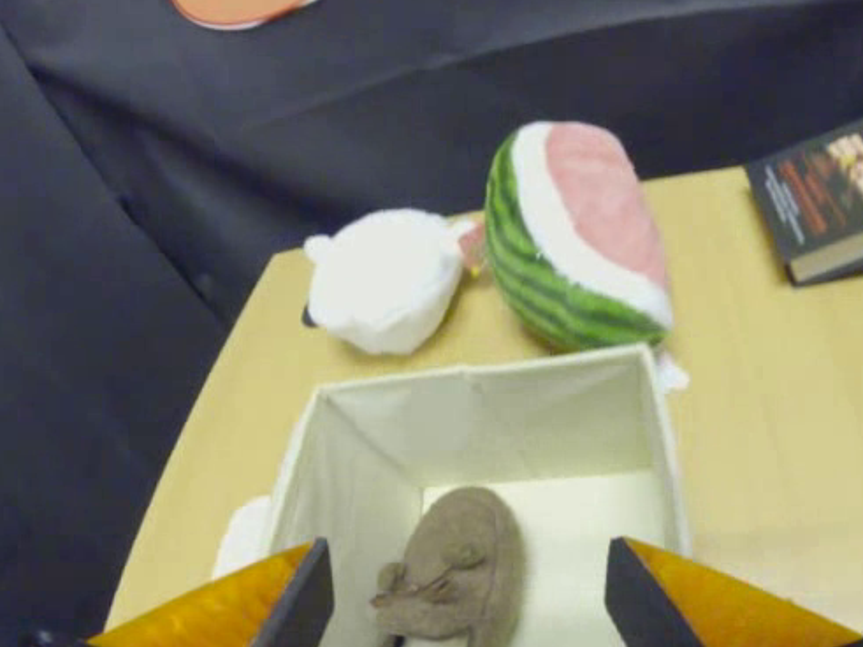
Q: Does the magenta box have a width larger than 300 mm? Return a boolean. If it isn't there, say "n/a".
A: n/a
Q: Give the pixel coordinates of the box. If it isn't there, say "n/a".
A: (352, 447)
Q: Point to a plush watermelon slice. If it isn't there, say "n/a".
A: (572, 232)
